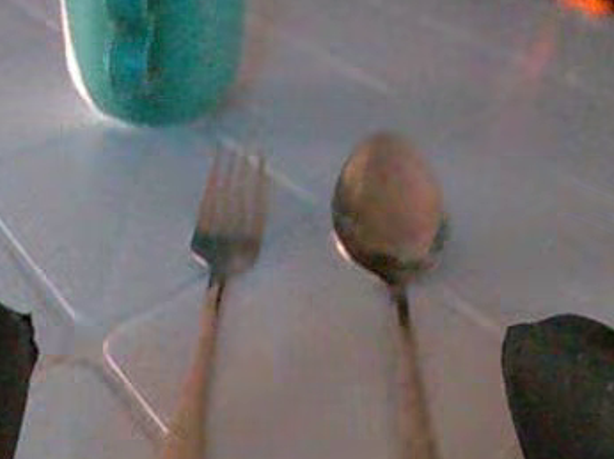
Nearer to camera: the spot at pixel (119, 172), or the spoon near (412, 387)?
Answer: The spoon near (412, 387)
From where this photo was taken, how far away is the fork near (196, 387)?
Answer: 18.6 cm
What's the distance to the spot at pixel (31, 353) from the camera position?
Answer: 9.7 cm
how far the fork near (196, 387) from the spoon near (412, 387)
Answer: 5.8 cm
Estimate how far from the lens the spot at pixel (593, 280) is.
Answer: 25.2 cm
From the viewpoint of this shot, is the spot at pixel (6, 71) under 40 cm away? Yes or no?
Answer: Yes
